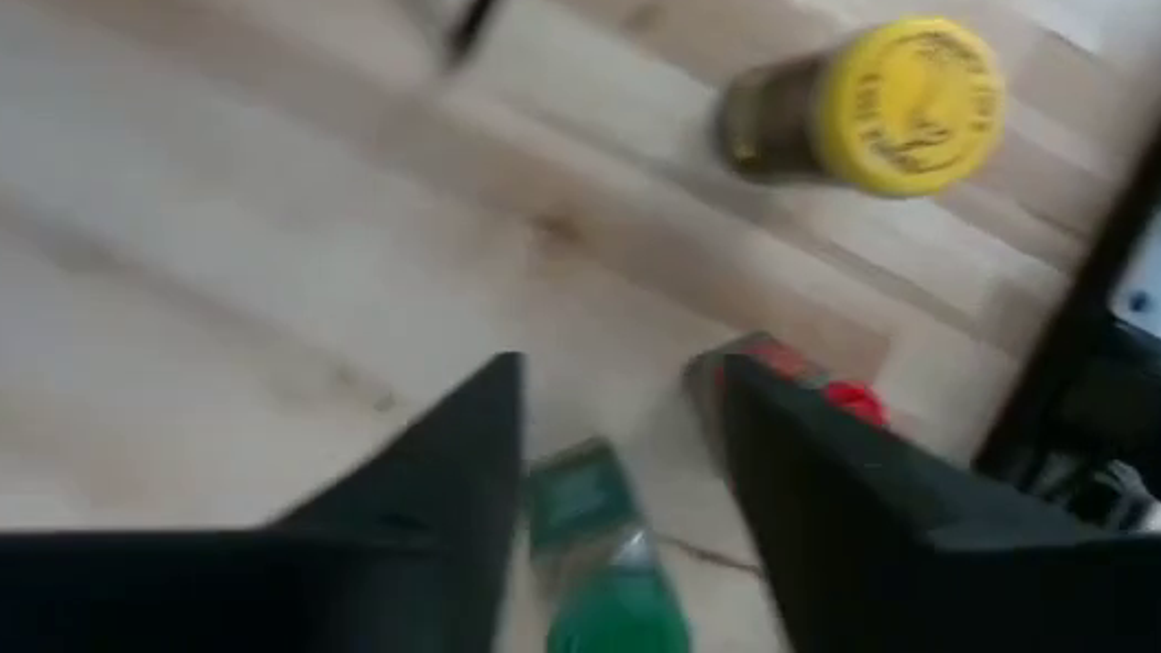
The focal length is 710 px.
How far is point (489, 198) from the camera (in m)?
0.291
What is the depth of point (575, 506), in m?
0.257
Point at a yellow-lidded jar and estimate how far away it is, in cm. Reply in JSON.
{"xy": [900, 104], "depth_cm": 18.9}
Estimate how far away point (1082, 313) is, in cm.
30.8
